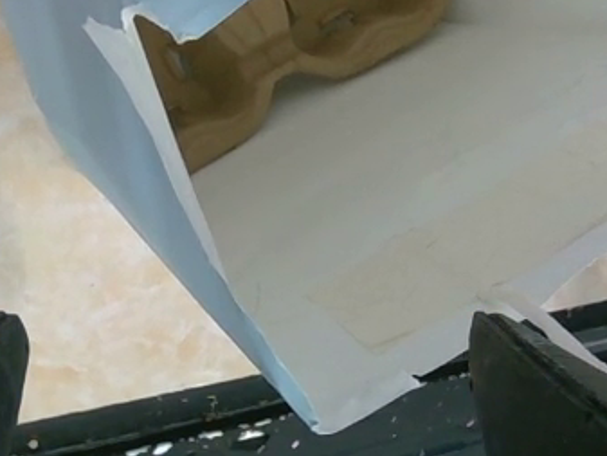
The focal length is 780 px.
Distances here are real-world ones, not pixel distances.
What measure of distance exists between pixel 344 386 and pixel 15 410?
87 millimetres

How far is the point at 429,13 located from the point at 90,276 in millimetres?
232

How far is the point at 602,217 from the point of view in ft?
0.762

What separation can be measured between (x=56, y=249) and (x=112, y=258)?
0.032 m

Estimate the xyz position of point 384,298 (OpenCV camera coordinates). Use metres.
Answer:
(0.023, 0.020, 0.228)

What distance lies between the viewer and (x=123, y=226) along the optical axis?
16.92 inches

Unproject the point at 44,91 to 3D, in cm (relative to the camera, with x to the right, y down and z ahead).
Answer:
(-12.0, -6.3, 35.2)

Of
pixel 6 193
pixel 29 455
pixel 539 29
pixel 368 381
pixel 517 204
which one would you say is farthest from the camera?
pixel 29 455

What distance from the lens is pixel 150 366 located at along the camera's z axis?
463mm

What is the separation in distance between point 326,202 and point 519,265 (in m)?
0.087

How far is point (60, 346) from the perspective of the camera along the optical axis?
1.420 feet

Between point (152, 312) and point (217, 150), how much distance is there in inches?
5.11

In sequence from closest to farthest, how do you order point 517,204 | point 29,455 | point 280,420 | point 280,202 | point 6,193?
point 517,204 → point 280,202 → point 6,193 → point 29,455 → point 280,420

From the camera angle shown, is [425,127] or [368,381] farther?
[425,127]

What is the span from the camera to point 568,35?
34.7 cm

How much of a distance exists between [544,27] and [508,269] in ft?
0.593

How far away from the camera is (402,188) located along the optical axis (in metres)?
0.280

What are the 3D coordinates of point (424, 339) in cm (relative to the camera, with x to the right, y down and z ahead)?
(3.1, 2.9, 20.7)

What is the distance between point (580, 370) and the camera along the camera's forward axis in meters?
0.113

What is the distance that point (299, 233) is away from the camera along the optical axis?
279mm

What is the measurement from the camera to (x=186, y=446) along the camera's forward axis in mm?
489

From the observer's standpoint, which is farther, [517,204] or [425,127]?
[425,127]

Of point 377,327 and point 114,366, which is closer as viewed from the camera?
point 377,327
